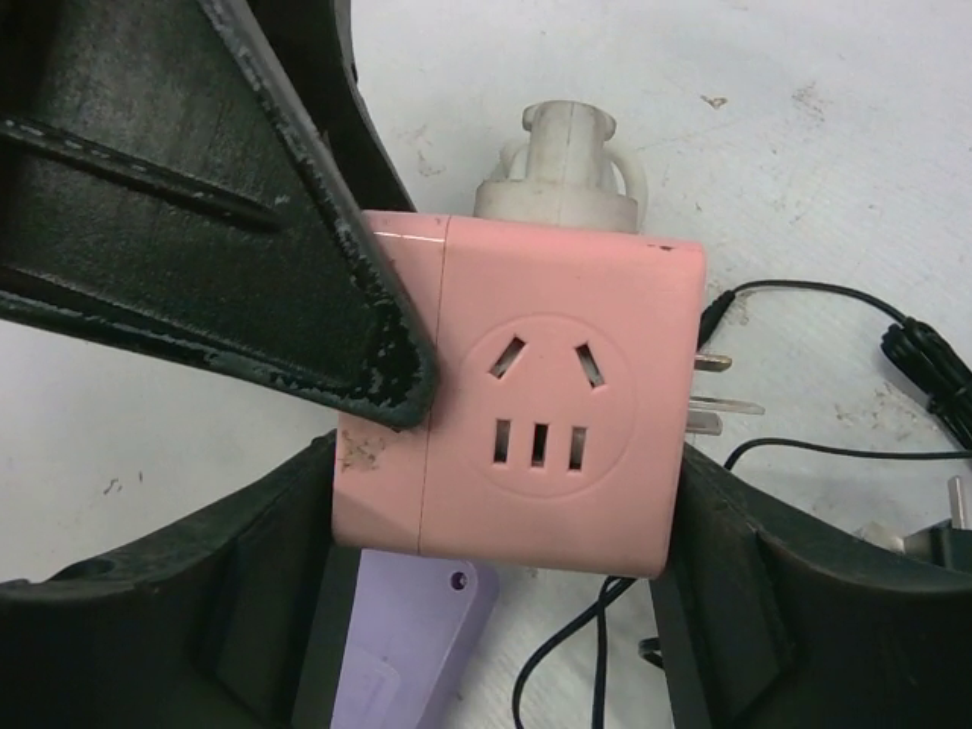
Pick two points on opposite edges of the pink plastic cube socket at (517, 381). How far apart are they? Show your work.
Physical size ≈ 5.6 cm
Edges: (496, 559), (537, 227)
Size in pixels = √((537 - 496)² + (559 - 227)²) = 335 px
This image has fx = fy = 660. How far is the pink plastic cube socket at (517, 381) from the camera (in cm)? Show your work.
Distance = focal length × physical size / size in pixels = 660 × 5.6 / 335 = 11.0 cm
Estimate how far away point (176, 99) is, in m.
0.091
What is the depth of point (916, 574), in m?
0.066
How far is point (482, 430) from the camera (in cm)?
11.0
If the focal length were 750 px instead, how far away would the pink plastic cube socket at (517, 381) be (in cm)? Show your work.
Distance = focal length × physical size / size in pixels = 750 × 5.6 / 335 = 12.5 cm
